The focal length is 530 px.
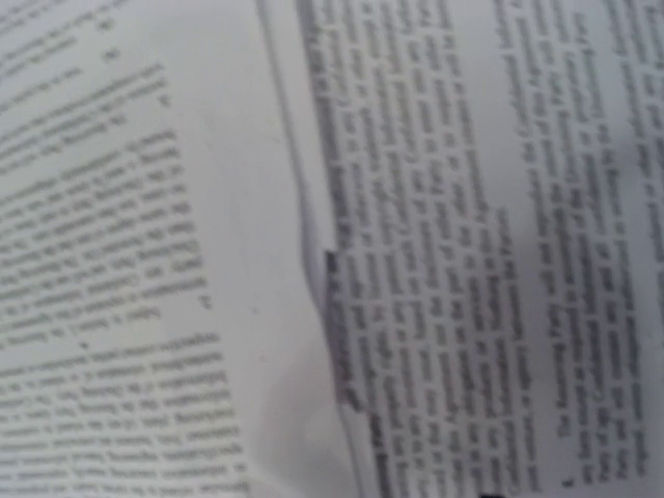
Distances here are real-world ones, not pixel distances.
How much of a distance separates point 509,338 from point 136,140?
0.102 m

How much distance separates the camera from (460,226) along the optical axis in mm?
115

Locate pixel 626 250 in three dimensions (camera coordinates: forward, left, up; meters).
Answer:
(0.108, -0.067, 0.000)

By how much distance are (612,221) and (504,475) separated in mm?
63

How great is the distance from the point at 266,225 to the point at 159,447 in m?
0.063

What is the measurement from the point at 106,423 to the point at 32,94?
0.093 meters

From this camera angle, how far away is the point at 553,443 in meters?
0.112

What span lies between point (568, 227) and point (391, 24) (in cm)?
6.1

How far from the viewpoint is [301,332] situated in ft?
0.399

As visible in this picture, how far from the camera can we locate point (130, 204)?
12.8 cm

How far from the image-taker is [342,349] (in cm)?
12.0

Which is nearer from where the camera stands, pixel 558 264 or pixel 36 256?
pixel 558 264

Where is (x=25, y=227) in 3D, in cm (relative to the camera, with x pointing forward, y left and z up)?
(13.5, 8.4, 0.6)

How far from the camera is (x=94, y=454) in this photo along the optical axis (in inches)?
5.19

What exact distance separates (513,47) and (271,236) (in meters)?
0.071

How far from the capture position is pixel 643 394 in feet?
0.354

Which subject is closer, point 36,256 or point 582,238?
point 582,238

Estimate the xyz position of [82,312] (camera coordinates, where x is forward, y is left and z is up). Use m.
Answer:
(0.131, 0.064, -0.017)

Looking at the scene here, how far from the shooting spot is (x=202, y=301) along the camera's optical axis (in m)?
0.125

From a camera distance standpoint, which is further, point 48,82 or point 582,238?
point 48,82

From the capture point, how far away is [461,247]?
115 mm
